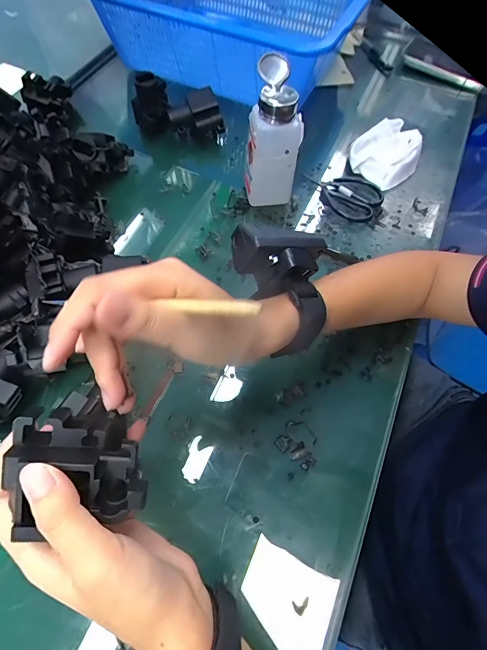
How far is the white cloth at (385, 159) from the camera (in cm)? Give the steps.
Edges: (403, 120), (365, 179)
True size ≈ 10.2 cm
Size in the image = √((403 − 365)² + (179 − 120)²) = 70 px
Focal length ≈ 350 px
Depth = focal length × true size / size in the image = 350 × 10.2 / 70 = 51.0 cm
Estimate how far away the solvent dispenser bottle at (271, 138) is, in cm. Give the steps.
Edges: (281, 54), (271, 205)
True size ≈ 18.0 cm
Size in the image = √((281 − 271)² + (205 − 54)²) = 151 px
Depth = focal length × true size / size in the image = 350 × 18.0 / 151 = 41.7 cm
